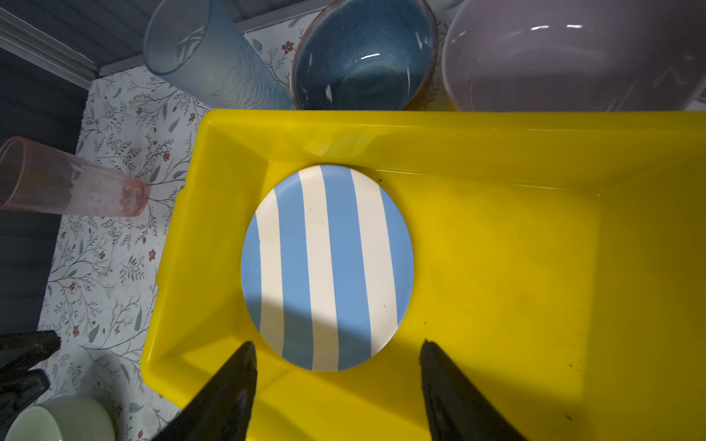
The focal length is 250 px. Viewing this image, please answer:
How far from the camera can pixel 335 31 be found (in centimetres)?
26.5

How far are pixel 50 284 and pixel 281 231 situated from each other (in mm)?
531

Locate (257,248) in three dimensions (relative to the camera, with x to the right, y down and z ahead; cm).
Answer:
(-9.8, 3.8, 29.4)

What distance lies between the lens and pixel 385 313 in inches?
9.10

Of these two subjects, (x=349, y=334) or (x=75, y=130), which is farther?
(x=75, y=130)

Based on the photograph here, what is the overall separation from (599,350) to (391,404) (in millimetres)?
166

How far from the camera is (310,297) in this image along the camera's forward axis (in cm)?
26.3

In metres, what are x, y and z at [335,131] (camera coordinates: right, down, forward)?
(-0.004, -0.063, 0.201)

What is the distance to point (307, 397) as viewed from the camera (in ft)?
0.740

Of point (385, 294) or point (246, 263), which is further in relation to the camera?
point (246, 263)

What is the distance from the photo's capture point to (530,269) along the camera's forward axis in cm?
20.8

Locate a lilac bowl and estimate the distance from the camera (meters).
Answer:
(573, 57), 0.224 meters

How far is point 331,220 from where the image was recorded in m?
0.267

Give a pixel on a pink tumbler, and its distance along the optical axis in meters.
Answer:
(69, 183), 0.318 meters

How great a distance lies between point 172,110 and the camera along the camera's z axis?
42.0cm

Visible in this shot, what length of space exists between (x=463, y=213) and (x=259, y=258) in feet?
0.737

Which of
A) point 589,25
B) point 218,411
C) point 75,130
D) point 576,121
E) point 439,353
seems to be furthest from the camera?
point 75,130

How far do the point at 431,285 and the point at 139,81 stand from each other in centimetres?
59.6

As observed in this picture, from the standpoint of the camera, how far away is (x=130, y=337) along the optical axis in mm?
375
